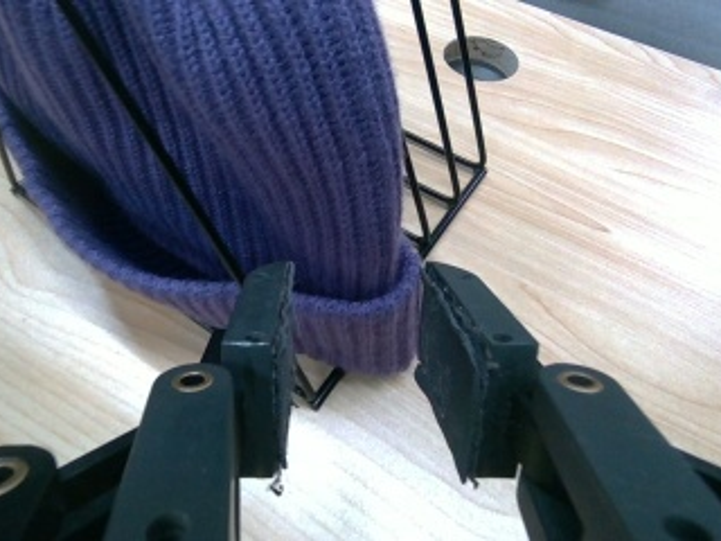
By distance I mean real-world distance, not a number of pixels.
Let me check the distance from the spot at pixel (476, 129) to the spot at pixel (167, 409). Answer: 23.4 cm
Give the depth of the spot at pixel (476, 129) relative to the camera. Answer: 25.9 cm
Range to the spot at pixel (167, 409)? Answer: 6.1 cm
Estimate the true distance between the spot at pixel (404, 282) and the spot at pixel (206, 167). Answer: 7.0 cm
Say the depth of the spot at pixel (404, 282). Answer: 15.6 cm
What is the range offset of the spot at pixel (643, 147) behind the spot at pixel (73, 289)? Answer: 8.6 cm
